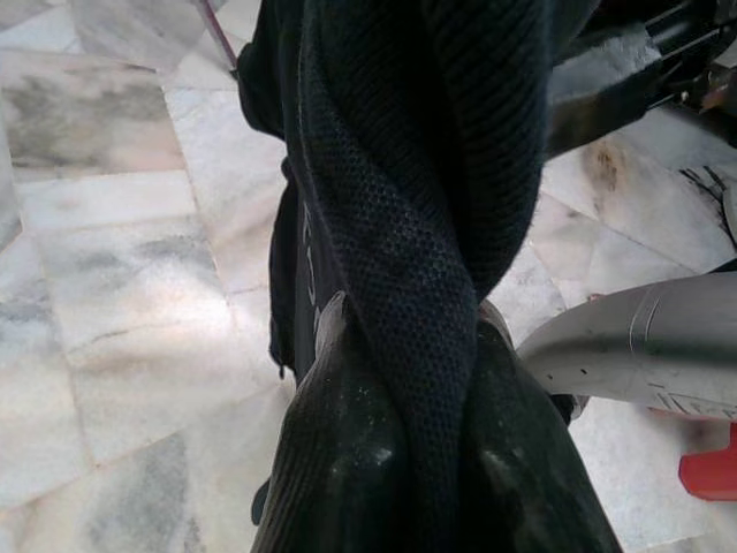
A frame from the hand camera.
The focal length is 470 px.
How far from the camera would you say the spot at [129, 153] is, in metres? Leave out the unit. 0.948
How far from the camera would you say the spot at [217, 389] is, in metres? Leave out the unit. 0.786
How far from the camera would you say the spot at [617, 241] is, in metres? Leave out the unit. 1.118
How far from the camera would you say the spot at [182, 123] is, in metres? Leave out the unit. 0.998
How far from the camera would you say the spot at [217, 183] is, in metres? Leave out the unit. 0.952
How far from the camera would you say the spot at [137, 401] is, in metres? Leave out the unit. 0.757
